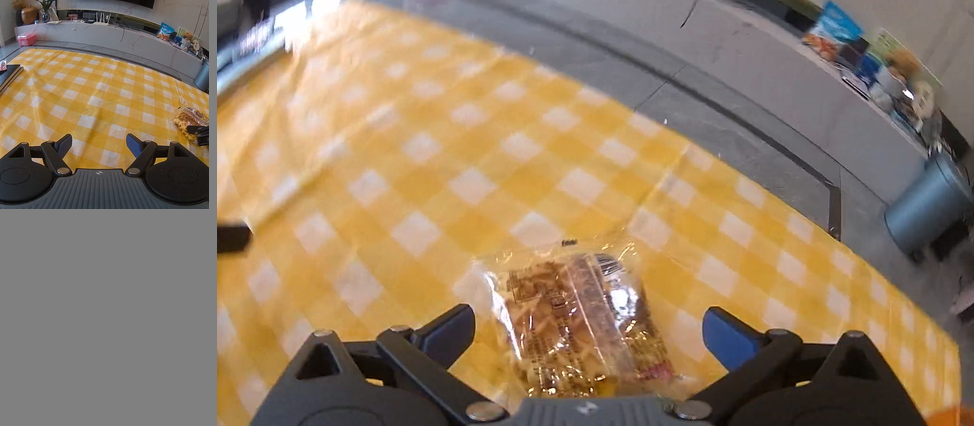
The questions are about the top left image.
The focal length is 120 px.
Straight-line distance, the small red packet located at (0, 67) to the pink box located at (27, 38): 151.4 centimeters.
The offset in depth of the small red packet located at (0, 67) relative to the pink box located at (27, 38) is -100.9 centimeters.
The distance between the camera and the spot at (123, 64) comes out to 39.6 centimeters.
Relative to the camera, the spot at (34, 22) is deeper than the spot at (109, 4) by 21.4 centimeters.
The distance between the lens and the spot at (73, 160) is 17.3 centimeters.
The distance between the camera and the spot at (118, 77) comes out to 33.8 centimeters.
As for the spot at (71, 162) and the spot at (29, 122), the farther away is the spot at (29, 122).
